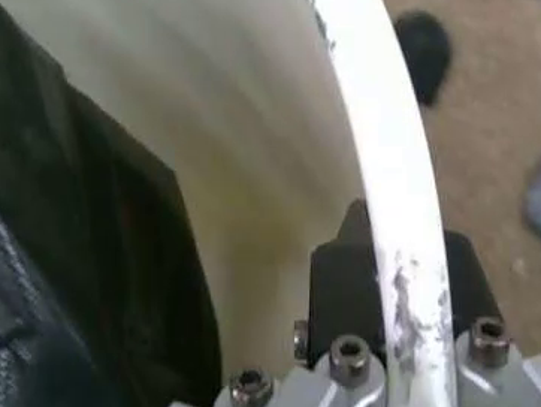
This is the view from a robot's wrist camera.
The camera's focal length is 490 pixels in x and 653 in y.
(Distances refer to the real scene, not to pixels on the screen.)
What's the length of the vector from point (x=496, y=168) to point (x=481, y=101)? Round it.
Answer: 4 centimeters
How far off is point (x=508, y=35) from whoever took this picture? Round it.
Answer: 37 centimeters
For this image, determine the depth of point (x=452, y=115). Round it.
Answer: 37 centimeters
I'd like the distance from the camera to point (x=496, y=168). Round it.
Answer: 34 centimeters
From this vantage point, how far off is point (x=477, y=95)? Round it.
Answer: 36 centimeters
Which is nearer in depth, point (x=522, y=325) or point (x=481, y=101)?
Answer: point (x=522, y=325)
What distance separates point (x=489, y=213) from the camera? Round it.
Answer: 34 centimeters
